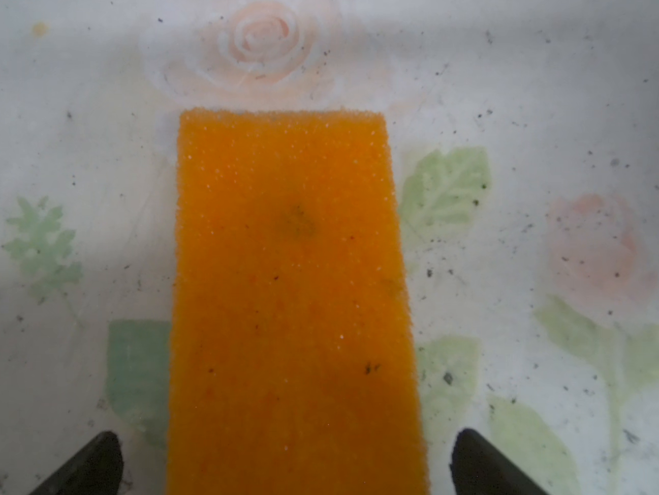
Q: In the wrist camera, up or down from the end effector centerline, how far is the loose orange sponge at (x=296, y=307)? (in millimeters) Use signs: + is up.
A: +32
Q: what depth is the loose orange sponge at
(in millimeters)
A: 97
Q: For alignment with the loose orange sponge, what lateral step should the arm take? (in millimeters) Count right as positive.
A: +3
